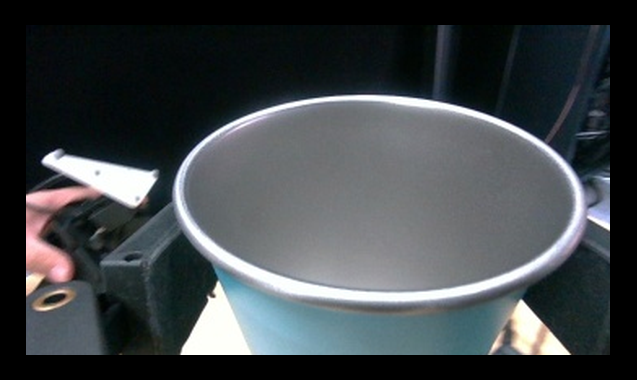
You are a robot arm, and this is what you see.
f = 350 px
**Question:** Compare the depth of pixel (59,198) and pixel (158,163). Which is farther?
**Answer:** pixel (158,163)

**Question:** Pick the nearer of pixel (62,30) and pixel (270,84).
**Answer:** Closer: pixel (62,30)

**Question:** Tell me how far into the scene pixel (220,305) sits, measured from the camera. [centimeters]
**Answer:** Estimated at 34 centimetres.

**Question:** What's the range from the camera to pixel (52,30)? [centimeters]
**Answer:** Estimated at 82 centimetres.

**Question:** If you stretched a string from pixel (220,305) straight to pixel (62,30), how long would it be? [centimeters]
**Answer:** ~84 centimetres

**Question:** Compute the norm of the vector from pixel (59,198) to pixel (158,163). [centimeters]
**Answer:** They're about 81 centimetres apart.

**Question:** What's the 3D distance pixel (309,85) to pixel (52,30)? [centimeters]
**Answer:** roughly 70 centimetres

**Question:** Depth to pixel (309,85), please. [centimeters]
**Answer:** Depth: 122 centimetres.

